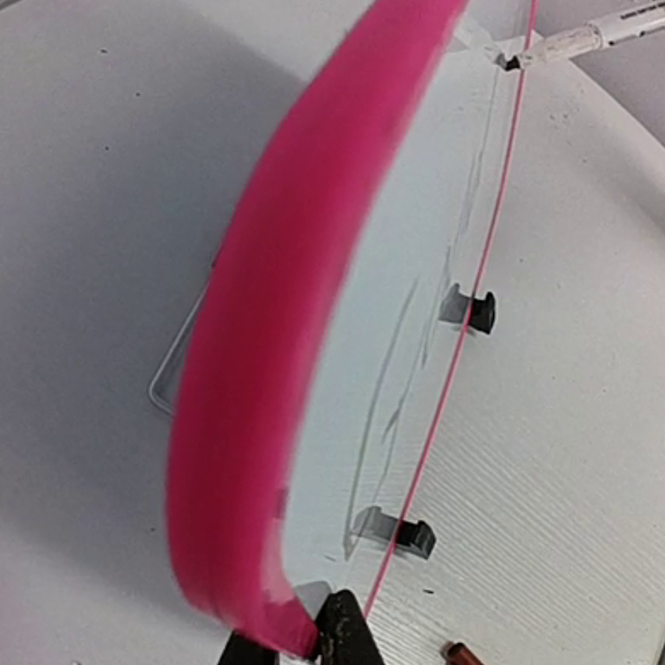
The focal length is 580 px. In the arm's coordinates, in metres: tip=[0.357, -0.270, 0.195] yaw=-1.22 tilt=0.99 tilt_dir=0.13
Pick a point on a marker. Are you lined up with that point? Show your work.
Marker: at (645, 19)
Going straight down, the gripper lands at: (184, 605)
Gap right in the image ~ 0.094 m
Gap up in the image ~ 0.153 m
Image right, in the arm's axes = (cos(yaw), sin(yaw)) = (cos(-1.22), sin(-1.22)) = (0.344, -0.939)
Image up, in the arm's axes = (-sin(yaw), cos(yaw)) = (0.939, 0.344)
Move = gap right * image right + gap up * image up = 0.094 * (0.344, -0.939) + 0.153 * (0.939, 0.344) = (0.176, -0.036) m
Goal = tip + move = (0.357, -0.270) + (0.176, -0.036) = (0.533, -0.306) m
Length of the move = sqrt(0.176**2 + (-0.036)**2) = 0.180 m
Lined up (within 0.02 m)? 0.180 >= 0.02, so no
